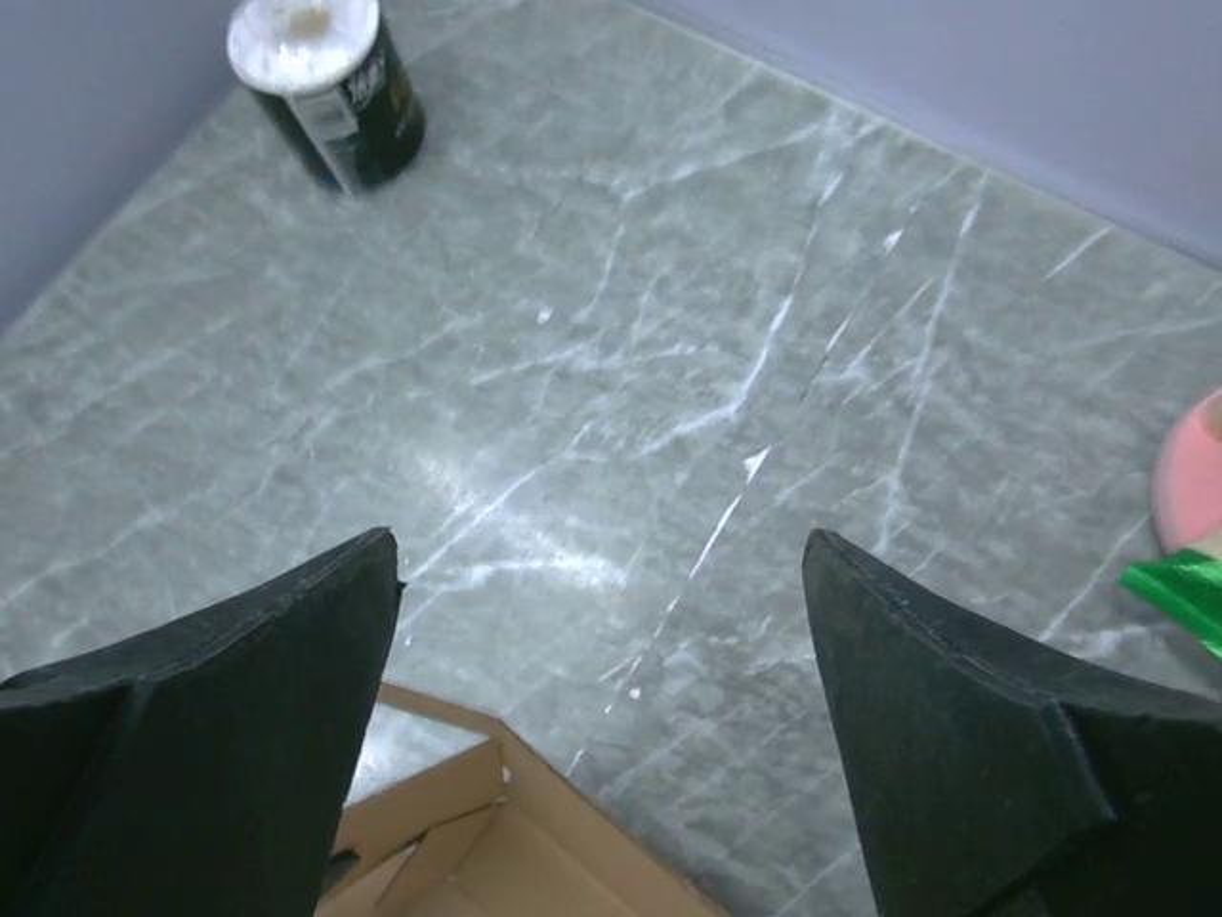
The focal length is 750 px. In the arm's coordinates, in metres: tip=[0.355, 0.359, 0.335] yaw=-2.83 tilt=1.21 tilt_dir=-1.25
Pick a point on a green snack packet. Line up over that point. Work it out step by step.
Green snack packet: pixel (1180, 583)
Where the gripper would land: (647, 659)
Offset right in the picture ~ 0.289 m
Offset up in the picture ~ 0.034 m
Picture right, in the arm's axes = (cos(yaw), sin(yaw)) = (cos(-2.83), sin(-2.83)) = (-0.952, -0.307)
Picture up, in the arm's axes = (-sin(yaw), cos(yaw)) = (0.307, -0.952)
Move = offset right * picture right + offset up * picture up = 0.289 * (-0.952, -0.307) + 0.034 * (0.307, -0.952) = (-0.265, -0.121) m
Target = tip + move = (0.355, 0.359) + (-0.265, -0.121) = (0.090, 0.238) m
Distance to move = sqrt((-0.265)**2 + (-0.121)**2) = 0.291 m
Lined up before the move (within 0.02 m)? 0.291 >= 0.02, so no
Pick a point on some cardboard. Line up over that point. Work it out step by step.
Cardboard: pixel (485, 835)
Where the gripper would land: (647, 659)
Offset right in the picture ~ -0.092 m
Offset up in the picture ~ -0.096 m
Picture right, in the arm's axes = (cos(yaw), sin(yaw)) = (cos(-2.83), sin(-2.83)) = (-0.952, -0.307)
Picture up, in the arm's axes = (-sin(yaw), cos(yaw)) = (0.307, -0.952)
Move = offset right * picture right + offset up * picture up = -0.092 * (-0.952, -0.307) + (-0.096) * (0.307, -0.952) = (0.058, 0.120) m
Target = tip + move = (0.355, 0.359) + (0.058, 0.120) = (0.413, 0.479) m
Distance to move = sqrt(0.058**2 + 0.120**2) = 0.133 m
Lined up before the move (within 0.02 m)? 0.133 >= 0.02, so no
